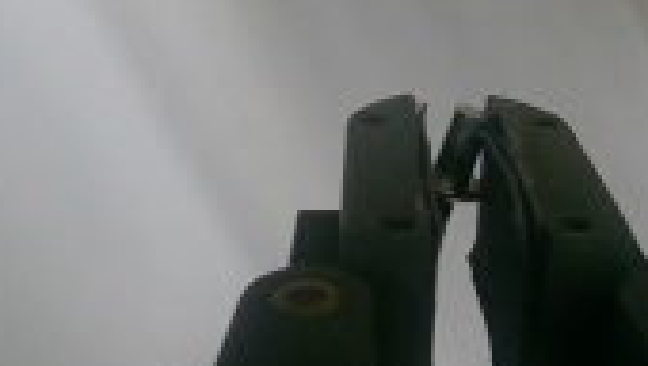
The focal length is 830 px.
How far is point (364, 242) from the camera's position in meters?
0.081

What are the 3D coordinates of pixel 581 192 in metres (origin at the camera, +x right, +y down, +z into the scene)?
(0.027, 0.001, 0.084)

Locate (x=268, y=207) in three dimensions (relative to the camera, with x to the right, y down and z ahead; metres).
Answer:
(-0.018, 0.008, 0.275)

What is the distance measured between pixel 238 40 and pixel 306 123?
34 millimetres

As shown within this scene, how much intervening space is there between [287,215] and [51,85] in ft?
0.276

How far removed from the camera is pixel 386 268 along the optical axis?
80 mm

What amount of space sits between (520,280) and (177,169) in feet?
0.654

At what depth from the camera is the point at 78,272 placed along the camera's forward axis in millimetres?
273

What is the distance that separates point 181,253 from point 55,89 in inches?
2.55

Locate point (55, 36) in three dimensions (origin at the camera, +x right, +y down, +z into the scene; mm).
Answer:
(-82, -45, 258)

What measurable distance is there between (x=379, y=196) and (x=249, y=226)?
19.1 cm

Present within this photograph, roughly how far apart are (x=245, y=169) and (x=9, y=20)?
84 millimetres

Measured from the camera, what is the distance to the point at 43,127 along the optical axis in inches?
10.36

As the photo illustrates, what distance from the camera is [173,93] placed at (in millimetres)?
265

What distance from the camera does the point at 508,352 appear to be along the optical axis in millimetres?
85

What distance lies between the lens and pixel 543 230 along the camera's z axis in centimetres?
7.9

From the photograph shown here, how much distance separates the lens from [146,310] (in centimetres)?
27.7

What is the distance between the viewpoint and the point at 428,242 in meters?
0.081
